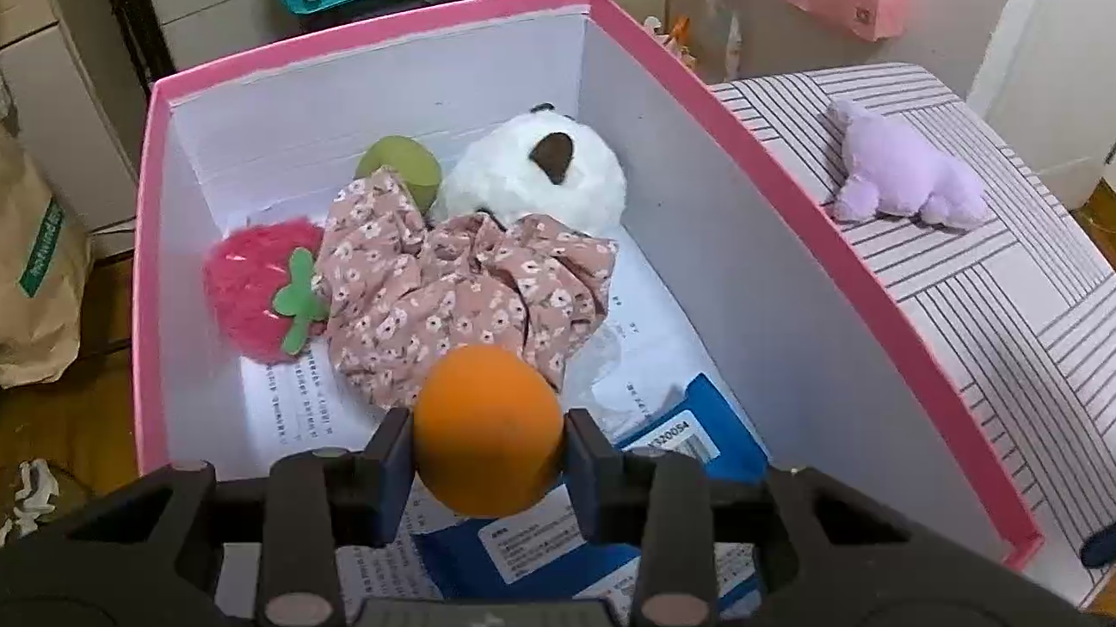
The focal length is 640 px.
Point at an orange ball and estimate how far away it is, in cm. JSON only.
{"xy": [487, 430], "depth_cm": 14.1}
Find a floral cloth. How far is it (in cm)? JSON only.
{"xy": [454, 286], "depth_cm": 19.6}
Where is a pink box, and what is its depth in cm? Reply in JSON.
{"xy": [804, 220], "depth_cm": 18.9}
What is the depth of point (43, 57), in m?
0.845
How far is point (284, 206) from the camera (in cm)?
30.9
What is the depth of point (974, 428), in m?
0.132
